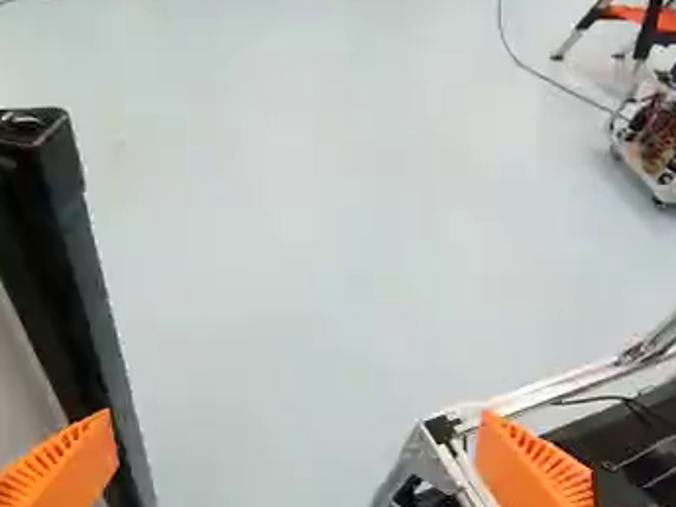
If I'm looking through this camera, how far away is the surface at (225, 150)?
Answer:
5.6 feet
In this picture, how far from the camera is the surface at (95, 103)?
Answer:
5.9 feet
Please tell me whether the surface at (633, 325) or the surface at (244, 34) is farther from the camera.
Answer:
the surface at (244, 34)
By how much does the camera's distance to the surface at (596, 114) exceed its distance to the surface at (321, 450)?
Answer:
5.6 feet
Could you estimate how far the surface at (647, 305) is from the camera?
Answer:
5.0 feet
